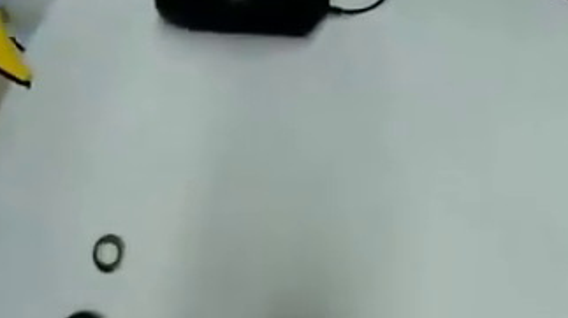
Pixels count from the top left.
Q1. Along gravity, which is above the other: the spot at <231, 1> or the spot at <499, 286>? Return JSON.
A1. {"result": "spot at <231, 1>"}

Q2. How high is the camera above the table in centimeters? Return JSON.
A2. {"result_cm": 16.9}

